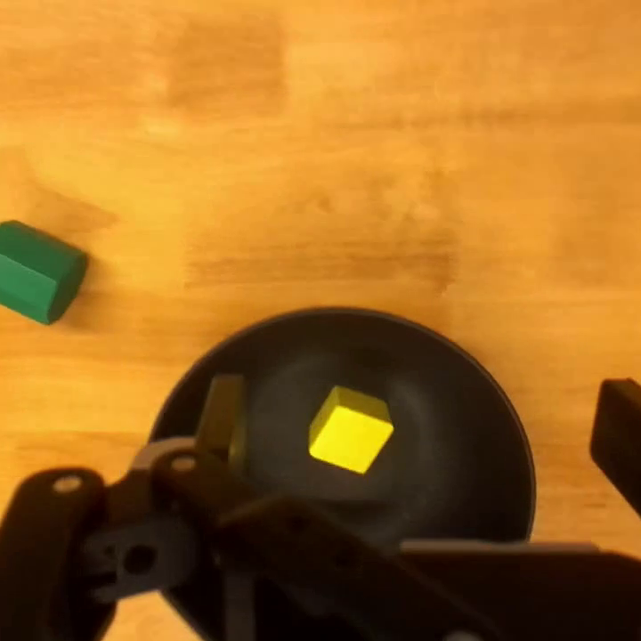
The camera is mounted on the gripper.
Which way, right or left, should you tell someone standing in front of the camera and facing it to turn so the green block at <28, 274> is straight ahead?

right

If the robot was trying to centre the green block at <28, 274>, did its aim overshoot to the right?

yes

